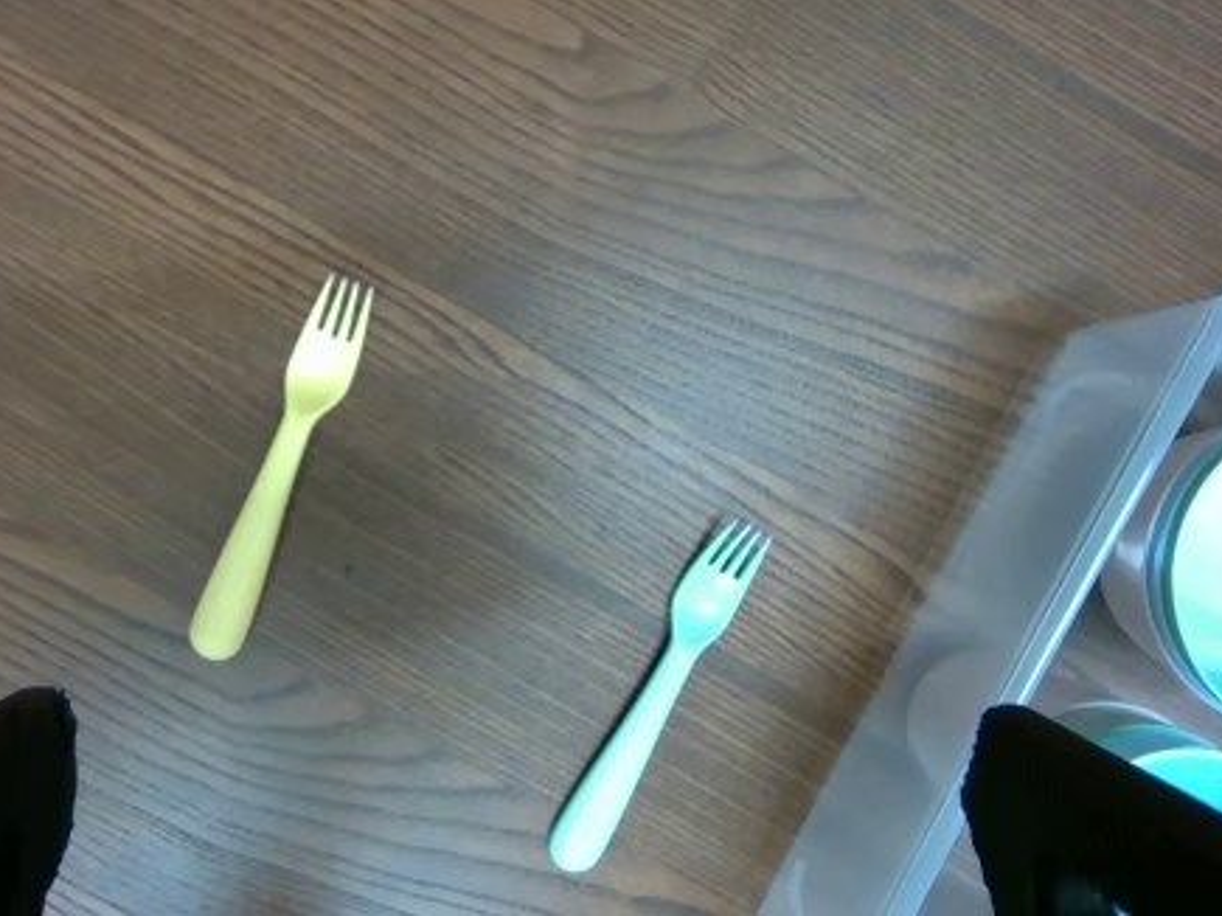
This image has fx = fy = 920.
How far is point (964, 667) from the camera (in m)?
0.352
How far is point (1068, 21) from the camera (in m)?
0.381
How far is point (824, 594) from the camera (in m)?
0.380
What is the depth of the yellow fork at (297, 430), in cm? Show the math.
Actual size ≈ 16.1 cm
Edges: (212, 660), (354, 281)
Apparent size = √((354 − 212)² + (660 − 281)²) = 405 px
Distance from the camera = focal length × actual size / apparent size = 920 × 16.1 / 405 = 36.6 cm
